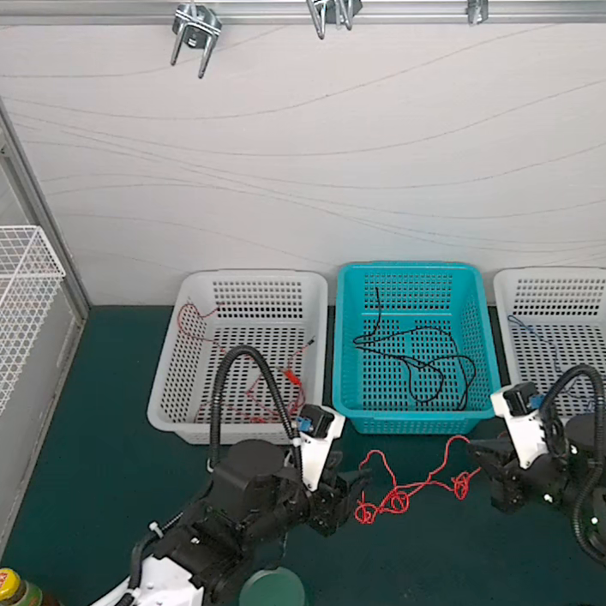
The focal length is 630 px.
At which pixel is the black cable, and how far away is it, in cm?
(468, 371), 110.7 cm
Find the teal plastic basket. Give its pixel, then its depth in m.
(412, 350), 1.175 m
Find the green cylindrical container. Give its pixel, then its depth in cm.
(273, 592), 76.9 cm
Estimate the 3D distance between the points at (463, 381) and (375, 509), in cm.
38.6
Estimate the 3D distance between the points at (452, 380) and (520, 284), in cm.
22.9
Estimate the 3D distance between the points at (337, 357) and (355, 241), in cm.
28.8
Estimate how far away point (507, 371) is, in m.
1.01
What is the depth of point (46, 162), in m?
1.04
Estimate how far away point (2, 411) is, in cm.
68.9
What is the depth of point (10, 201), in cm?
103.1
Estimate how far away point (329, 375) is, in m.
1.00
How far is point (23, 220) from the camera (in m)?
1.08
